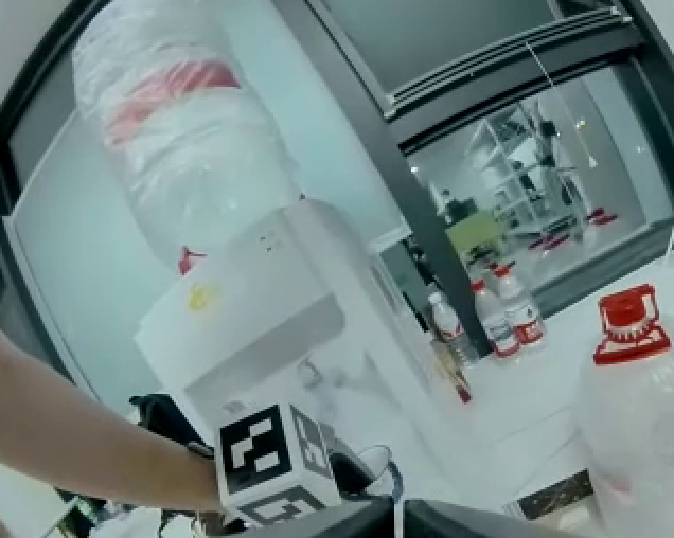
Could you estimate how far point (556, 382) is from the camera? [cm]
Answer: 58.0 centimeters
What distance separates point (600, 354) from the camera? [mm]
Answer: 347 millimeters
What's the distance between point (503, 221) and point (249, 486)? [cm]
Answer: 121.1 centimeters
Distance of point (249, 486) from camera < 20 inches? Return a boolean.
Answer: true
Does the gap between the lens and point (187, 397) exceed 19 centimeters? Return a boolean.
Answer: true
